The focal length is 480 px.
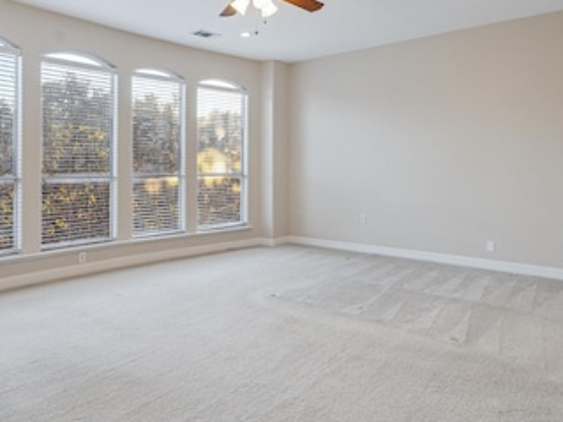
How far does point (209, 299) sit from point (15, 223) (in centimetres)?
213

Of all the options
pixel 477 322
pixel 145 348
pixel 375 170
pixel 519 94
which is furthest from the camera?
pixel 375 170

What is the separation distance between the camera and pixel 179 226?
634 centimetres

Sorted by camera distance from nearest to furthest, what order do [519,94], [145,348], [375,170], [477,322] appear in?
1. [145,348]
2. [477,322]
3. [519,94]
4. [375,170]

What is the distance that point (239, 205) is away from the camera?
285 inches

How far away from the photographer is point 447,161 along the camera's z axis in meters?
6.05

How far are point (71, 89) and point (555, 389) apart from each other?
4.96 metres

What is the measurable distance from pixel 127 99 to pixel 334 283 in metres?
3.19

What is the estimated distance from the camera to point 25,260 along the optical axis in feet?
15.1

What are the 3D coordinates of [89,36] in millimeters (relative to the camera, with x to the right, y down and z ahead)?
(-2159, -1949, 5091)

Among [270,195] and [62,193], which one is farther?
[270,195]

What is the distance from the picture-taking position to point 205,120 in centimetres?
661

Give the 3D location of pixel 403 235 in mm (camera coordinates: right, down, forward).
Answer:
(1564, 316, 6468)

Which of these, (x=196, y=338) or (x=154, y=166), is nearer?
(x=196, y=338)

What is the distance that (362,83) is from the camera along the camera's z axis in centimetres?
669

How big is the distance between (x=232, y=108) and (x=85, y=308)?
13.1ft

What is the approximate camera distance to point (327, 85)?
7031 mm

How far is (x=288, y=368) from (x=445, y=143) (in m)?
4.10

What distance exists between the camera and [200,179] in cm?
655

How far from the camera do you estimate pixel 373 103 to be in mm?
6613

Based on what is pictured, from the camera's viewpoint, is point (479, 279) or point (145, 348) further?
point (479, 279)

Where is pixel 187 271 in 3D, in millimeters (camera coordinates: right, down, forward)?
(-1100, 686, 5442)

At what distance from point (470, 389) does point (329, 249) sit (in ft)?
14.3
